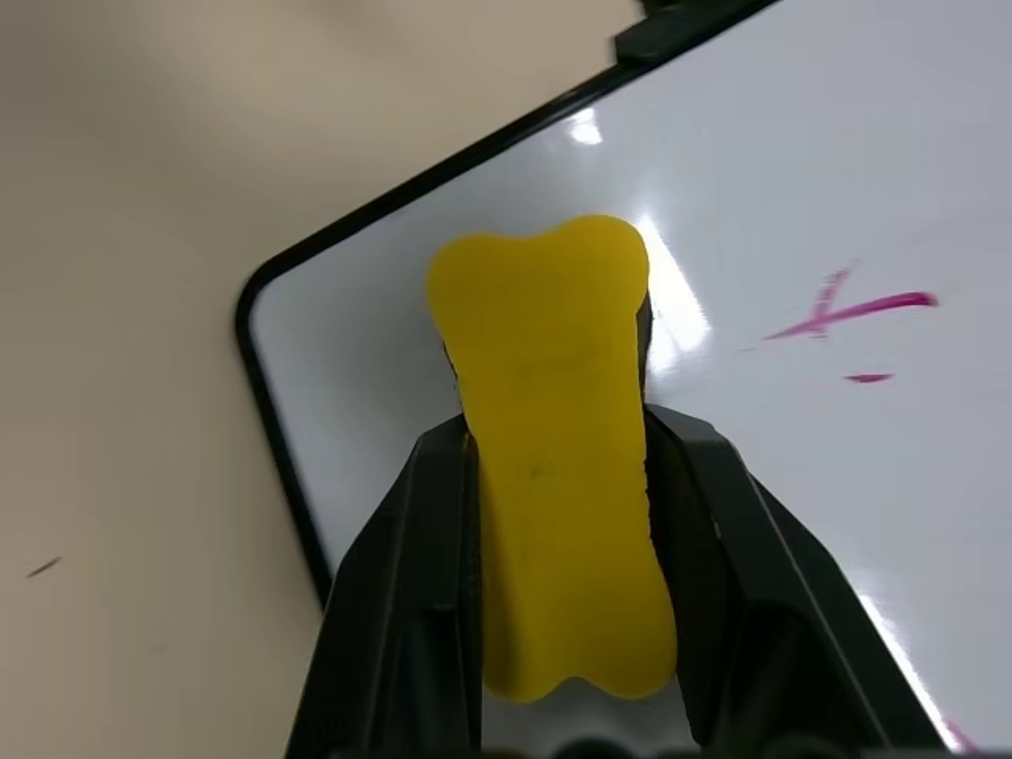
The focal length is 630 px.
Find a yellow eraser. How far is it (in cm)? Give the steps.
Location: (532, 312)
Opposite edges: (534, 236), (566, 678)
Size in the image = √((566 - 534)² + (678 - 236)²) = 443 px
True size ≈ 6.0 cm
Distance = focal length × true size / size in the image = 630 × 6.0 / 443 = 8.5 cm
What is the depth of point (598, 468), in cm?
8.2
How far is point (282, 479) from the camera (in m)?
0.115
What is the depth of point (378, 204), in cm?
12.1
